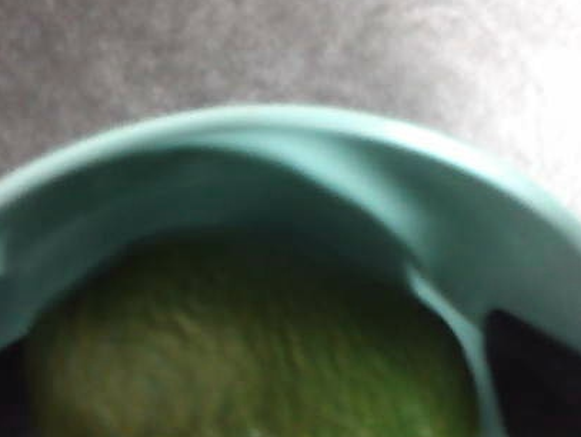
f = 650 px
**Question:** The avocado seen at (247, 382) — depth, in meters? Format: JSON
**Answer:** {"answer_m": 0.095}

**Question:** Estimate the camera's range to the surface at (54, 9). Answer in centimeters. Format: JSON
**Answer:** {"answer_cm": 12.1}

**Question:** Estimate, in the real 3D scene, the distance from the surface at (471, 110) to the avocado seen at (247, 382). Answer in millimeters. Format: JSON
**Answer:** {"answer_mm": 82}

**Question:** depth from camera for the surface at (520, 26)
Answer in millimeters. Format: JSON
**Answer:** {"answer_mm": 138}

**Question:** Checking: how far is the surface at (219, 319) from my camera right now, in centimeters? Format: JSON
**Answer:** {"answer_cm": 9.8}

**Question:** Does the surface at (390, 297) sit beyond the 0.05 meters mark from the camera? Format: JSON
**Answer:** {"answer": true}

